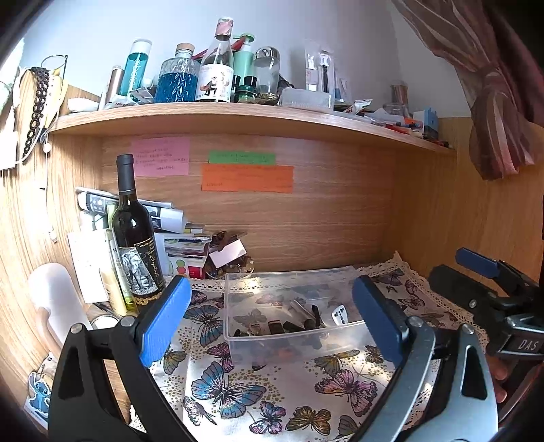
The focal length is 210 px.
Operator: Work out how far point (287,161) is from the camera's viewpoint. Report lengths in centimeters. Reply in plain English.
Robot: The range from the camera to point (287,161) is 46.2 cm.
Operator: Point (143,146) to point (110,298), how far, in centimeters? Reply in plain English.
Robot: The estimated distance from point (110,298) to point (143,146) is 32.6 cm.
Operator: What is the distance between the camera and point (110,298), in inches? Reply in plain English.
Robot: The depth of point (110,298) is 11.3 in.
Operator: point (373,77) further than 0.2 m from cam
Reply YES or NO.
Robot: YES
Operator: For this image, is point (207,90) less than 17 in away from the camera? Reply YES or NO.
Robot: YES
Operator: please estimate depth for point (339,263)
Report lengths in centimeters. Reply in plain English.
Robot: Along the camera's viewing axis, point (339,263) is 57.3 cm out.
